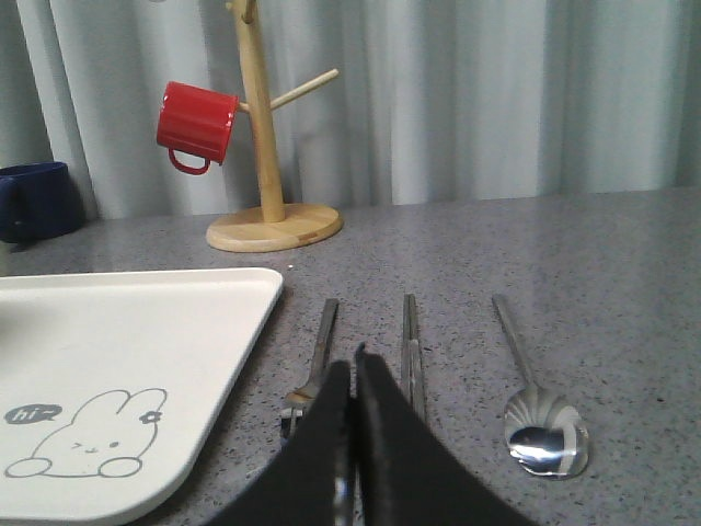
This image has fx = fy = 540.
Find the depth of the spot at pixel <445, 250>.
50.3 cm.
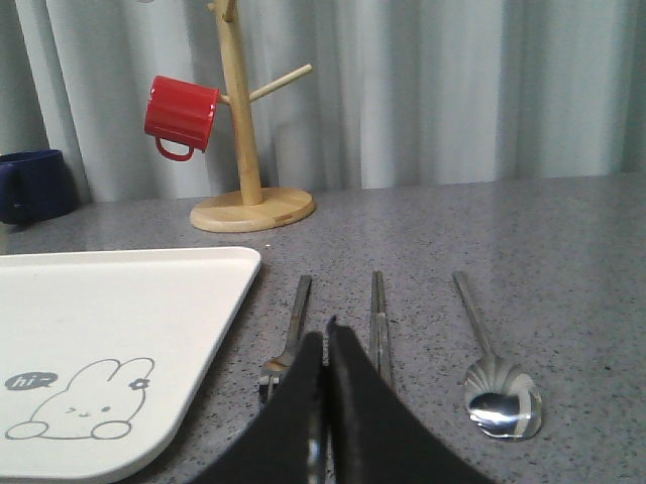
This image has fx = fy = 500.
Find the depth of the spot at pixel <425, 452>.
6.7 cm.
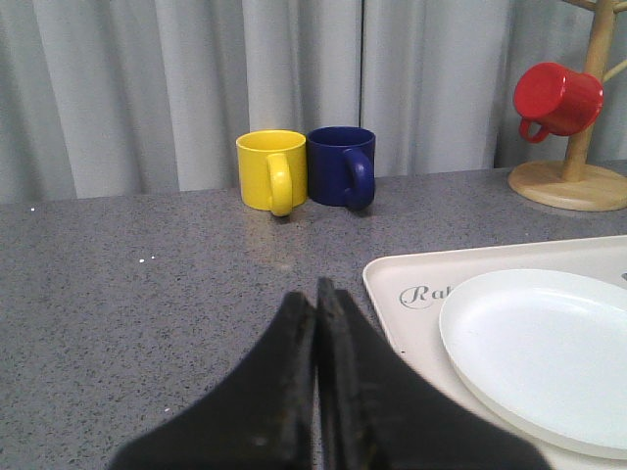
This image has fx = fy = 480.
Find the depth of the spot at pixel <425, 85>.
66.2 cm.
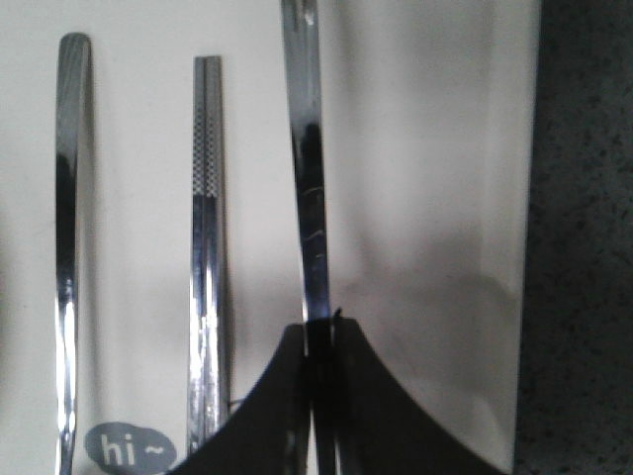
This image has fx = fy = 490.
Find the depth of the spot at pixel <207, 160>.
14.6 cm.
